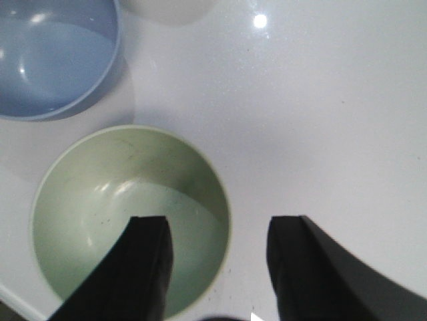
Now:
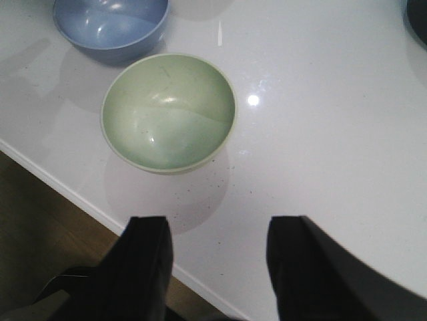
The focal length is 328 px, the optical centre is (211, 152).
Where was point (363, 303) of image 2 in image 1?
on the gripper
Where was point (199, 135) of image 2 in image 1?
[180, 223]
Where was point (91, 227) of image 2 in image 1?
hidden
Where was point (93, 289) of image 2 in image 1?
on the gripper
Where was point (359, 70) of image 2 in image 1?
[408, 105]
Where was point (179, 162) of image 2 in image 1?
hidden
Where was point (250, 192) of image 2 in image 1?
[251, 299]
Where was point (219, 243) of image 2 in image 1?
out of view
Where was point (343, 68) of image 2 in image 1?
[385, 102]
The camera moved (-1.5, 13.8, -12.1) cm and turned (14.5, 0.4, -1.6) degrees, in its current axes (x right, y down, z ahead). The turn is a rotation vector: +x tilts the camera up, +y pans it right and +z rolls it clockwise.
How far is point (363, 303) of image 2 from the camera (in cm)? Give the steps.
In image 1: it moves with the camera, so can't triangulate
Depth ≈ 6.8 cm
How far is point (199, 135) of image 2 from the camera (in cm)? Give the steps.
In image 1: (180, 223)
Lens distortion: small
Corrected for the turn = (180, 223) rotated by (-14.5, -0.4, 1.6) degrees = (171, 316)
Parallax in y = 316 - 135 = 181 px
Pixels from centre = 316 - 152 = 164 px
Depth = (focal length * move down - pixels from centre * move ahead) / parallax = (328 * 13.8 - 164 * (-12.1)) / 181 = (4526.4 - (-1984.4)) / 181 = 6510.8 / 181 = 36.0 cm
